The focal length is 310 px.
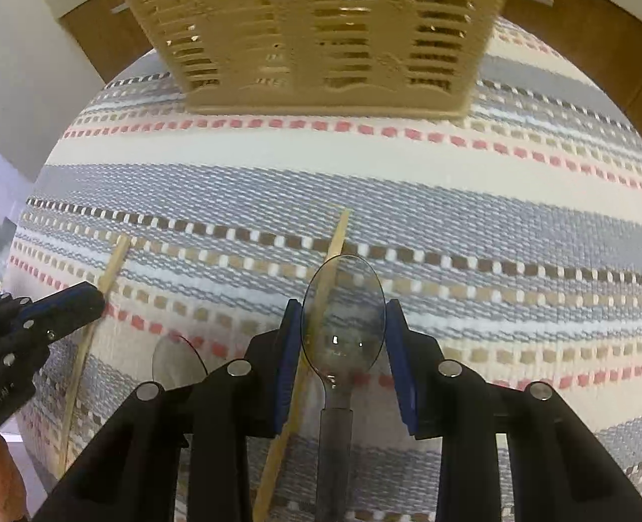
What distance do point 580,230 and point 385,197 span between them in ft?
0.377

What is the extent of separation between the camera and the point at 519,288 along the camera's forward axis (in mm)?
125

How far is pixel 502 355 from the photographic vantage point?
0.118 meters

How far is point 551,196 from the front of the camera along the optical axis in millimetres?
133

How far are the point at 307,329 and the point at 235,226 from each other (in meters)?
0.066

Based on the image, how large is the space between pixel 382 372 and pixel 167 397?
8.6 cm

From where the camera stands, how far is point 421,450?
11.2cm

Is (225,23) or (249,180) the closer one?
(225,23)

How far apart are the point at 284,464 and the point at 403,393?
7.8 centimetres

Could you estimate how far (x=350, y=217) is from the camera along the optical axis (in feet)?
0.475

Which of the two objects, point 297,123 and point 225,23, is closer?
point 225,23

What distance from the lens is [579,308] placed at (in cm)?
11.6

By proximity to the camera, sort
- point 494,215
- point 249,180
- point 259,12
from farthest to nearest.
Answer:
1. point 249,180
2. point 494,215
3. point 259,12

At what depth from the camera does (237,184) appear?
6.22 inches

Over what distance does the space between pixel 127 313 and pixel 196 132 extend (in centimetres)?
11.8

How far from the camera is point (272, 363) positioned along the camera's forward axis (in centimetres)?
8.7

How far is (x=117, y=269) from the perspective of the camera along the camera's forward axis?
15.5cm

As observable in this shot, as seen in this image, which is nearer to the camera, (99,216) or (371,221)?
(371,221)

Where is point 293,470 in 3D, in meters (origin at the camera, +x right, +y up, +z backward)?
(-0.014, -0.095, -0.116)

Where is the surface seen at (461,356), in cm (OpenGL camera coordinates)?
(6.1, -4.3, -12.1)

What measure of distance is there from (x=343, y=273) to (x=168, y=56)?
155 mm

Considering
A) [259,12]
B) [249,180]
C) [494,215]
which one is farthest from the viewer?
[249,180]

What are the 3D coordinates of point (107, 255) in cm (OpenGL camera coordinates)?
(-13.3, 0.0, -15.9)
